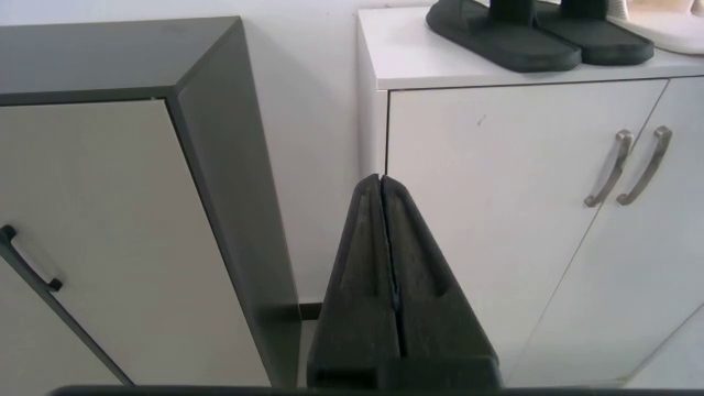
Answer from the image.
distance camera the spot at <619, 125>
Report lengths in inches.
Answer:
7.5 in
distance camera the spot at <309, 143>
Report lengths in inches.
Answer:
14.6 in
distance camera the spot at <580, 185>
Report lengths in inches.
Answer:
8.6 in
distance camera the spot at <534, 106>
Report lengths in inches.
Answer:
7.1 in
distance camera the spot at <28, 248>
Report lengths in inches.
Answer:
9.3 in
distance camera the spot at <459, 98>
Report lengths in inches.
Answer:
6.9 in
